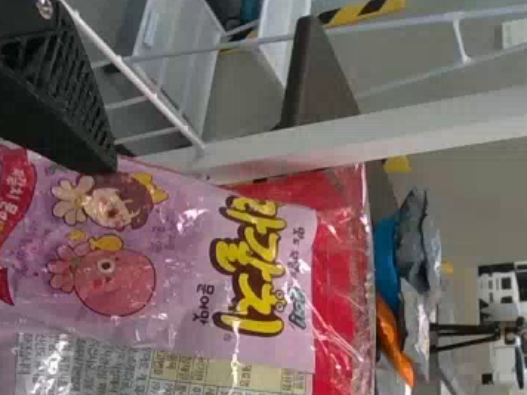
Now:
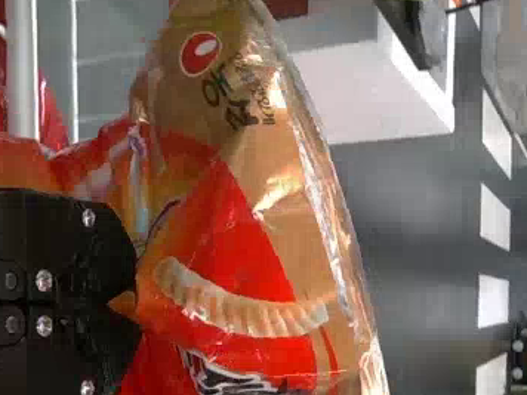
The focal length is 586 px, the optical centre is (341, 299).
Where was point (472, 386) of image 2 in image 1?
out of view
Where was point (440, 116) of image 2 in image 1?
out of view
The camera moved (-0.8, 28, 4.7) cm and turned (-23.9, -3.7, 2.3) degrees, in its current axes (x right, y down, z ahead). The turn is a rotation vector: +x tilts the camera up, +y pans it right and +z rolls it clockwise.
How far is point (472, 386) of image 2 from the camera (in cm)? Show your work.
In image 1: out of view, so can't triangulate
Estimated depth ≈ 497.1 cm
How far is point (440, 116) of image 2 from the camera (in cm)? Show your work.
In image 1: out of view, so can't triangulate
Estimated depth ≈ 201.5 cm
